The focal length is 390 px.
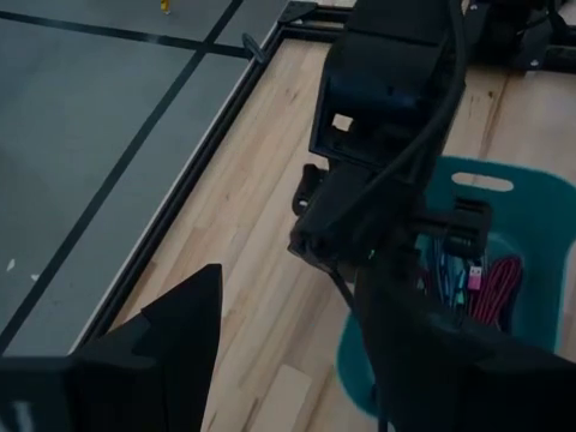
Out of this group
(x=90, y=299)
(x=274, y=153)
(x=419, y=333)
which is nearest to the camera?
(x=419, y=333)

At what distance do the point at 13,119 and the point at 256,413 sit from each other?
252.3 centimetres

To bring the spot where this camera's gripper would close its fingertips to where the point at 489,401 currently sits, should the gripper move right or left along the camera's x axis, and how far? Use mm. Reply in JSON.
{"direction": "right", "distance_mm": 27}

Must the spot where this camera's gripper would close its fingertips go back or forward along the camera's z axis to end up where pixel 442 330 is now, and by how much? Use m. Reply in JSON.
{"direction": "back", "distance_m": 0.039}

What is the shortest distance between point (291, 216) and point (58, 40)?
2751 millimetres

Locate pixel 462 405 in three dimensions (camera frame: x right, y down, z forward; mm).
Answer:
(28, 30, 63)

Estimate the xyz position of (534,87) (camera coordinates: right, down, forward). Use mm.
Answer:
(362, -190, 597)

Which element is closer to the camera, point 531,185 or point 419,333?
point 419,333

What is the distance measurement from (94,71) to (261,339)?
234.6cm

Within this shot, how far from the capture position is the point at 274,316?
0.513 m

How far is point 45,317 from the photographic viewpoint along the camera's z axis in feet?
5.087

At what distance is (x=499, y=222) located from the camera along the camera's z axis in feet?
1.557

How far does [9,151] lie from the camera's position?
2.093 m

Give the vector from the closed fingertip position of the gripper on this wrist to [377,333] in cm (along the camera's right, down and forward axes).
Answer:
(1.9, 0.7, -1.7)

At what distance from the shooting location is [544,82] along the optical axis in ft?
1.959

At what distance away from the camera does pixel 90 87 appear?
7.224 feet

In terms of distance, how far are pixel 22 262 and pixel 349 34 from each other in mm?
1978

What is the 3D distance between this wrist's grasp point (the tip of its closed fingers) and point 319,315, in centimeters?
40.9

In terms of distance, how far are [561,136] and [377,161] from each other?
0.440 metres

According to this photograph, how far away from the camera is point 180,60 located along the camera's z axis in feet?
6.998

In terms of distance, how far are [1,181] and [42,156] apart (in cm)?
26.1

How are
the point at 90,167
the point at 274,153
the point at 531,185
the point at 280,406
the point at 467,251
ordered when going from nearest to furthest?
the point at 467,251
the point at 531,185
the point at 280,406
the point at 274,153
the point at 90,167

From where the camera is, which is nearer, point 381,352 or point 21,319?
point 381,352

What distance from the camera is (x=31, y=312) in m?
1.574

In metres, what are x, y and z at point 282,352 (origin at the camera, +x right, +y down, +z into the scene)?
(-0.008, 0.172, 0.490)

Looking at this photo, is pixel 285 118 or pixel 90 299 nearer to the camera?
pixel 285 118

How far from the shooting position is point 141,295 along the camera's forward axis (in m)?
0.565
